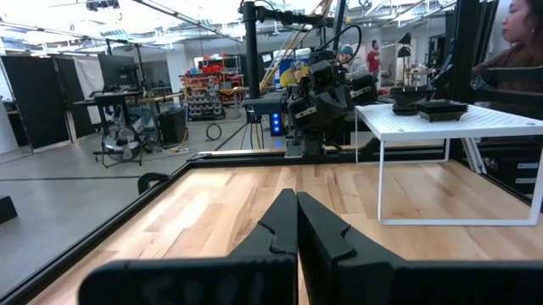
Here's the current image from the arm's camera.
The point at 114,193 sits 248.8 cm from the camera.
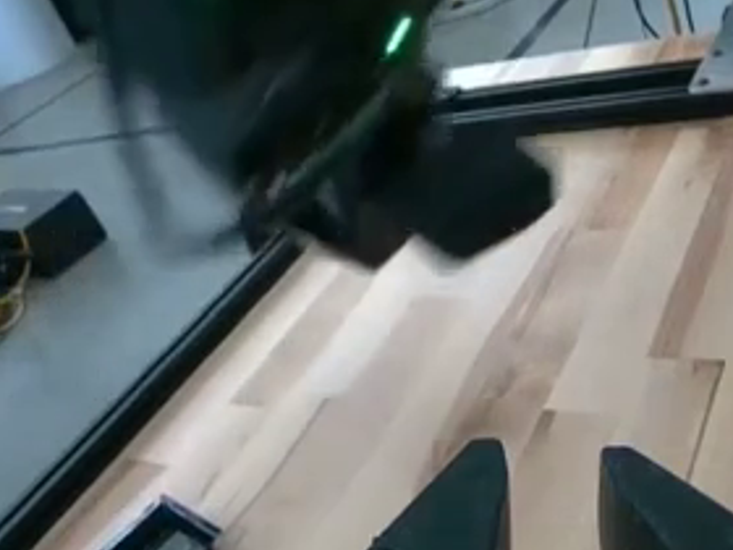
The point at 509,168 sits 34.4 cm from the camera.
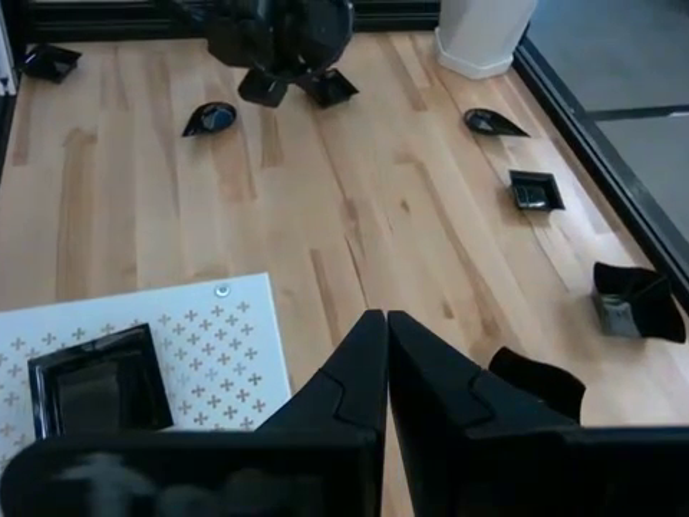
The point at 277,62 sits 48.9 cm from the camera.
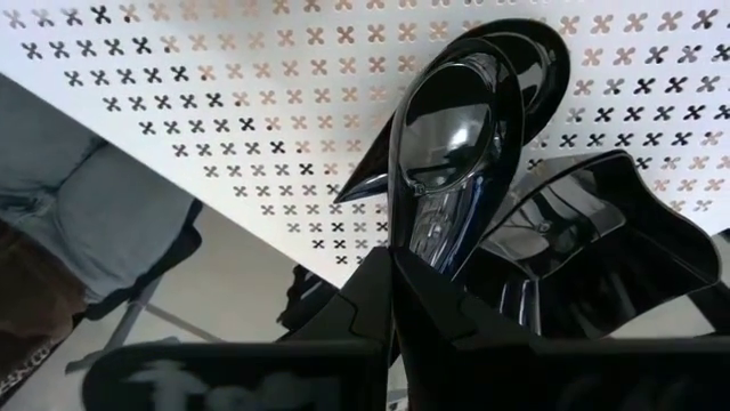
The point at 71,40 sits 14.2 cm from the camera.
